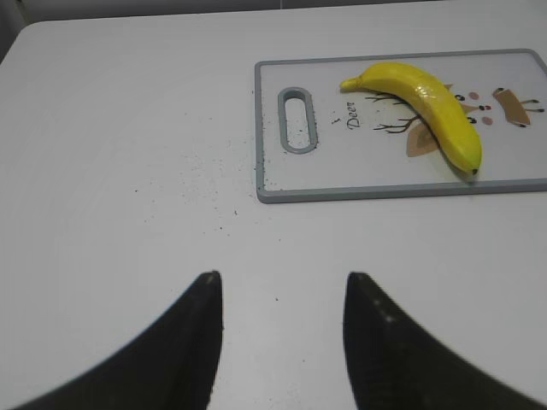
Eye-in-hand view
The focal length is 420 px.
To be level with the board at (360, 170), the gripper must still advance 12 in.
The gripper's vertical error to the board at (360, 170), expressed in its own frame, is 2 in down.
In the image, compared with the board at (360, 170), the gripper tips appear lower.
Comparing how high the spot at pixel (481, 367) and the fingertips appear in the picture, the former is lower.
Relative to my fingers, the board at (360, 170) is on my right.
